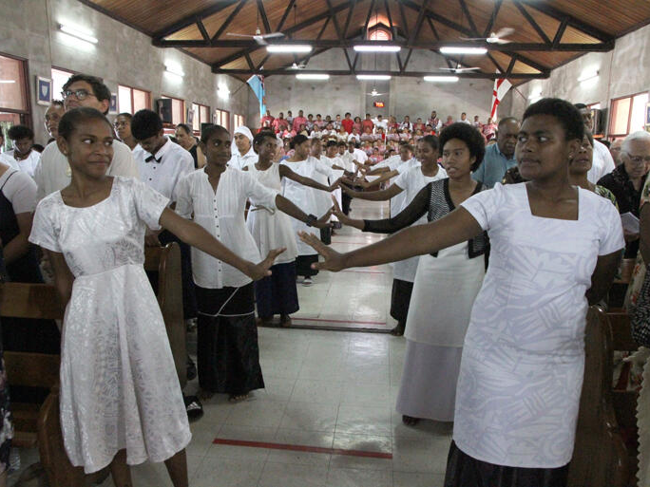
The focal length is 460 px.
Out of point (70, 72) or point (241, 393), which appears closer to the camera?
point (241, 393)

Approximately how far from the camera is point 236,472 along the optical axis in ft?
7.28

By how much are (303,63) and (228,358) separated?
17.6 m

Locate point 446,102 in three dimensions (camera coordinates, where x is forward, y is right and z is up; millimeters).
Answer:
(21281, 5635, 6579)

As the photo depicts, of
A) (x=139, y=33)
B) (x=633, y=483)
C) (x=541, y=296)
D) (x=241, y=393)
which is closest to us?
(x=541, y=296)

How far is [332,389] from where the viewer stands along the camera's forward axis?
302 cm

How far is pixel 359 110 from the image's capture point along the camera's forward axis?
21.7 metres

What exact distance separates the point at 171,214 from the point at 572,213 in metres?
1.40

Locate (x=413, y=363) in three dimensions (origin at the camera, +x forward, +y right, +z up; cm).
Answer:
(250, 49, -65)

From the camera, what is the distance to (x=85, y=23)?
9.36 metres

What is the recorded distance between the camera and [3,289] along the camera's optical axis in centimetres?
195

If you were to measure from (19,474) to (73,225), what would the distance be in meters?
1.39

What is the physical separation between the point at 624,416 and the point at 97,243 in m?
1.97

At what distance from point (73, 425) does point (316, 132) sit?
1604 cm

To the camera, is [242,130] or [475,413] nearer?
[475,413]

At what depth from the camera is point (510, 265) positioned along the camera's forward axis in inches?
50.9

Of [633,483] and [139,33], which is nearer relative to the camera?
[633,483]

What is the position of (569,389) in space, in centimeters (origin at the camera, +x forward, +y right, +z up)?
(133, 72, -43)

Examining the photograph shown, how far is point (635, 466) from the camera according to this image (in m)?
1.44

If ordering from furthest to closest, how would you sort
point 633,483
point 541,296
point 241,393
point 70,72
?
point 70,72
point 241,393
point 633,483
point 541,296

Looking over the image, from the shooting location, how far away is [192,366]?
3.22 metres

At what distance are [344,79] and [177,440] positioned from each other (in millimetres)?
21512

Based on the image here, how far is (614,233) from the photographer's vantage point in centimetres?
132
